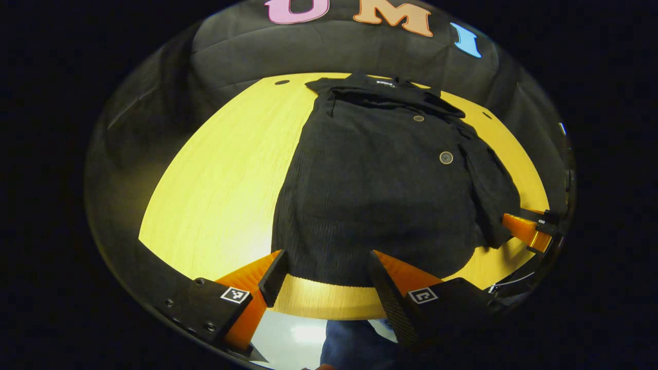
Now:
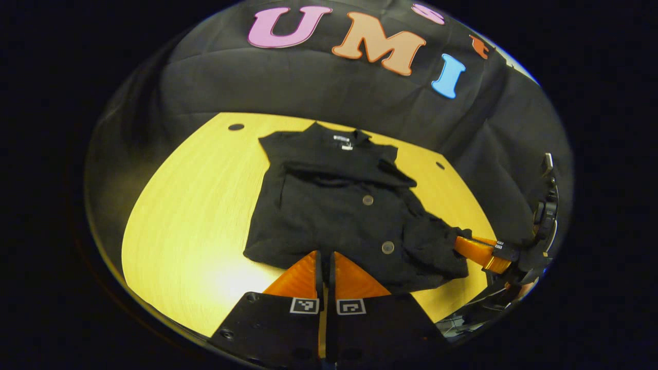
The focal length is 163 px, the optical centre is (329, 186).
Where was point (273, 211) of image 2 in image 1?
[326, 120]
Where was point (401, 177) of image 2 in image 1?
[448, 108]
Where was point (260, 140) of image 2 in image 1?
[306, 84]
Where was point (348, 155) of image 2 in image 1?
[393, 89]
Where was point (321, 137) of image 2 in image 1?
[364, 80]
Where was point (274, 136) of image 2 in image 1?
[320, 80]
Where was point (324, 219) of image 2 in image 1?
[377, 127]
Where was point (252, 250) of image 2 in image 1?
[302, 146]
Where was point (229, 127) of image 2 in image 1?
[275, 83]
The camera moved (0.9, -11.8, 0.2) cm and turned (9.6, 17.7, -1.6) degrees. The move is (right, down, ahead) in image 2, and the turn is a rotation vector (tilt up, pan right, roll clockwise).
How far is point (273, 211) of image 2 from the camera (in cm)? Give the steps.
Match in image 1: (326, 120)
Lens distortion: too large to triangulate
Depth ≈ 22.9 cm
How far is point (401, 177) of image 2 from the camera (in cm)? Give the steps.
Match in image 1: (448, 108)
Lens distortion: too large to triangulate
Depth ≈ 33.9 cm
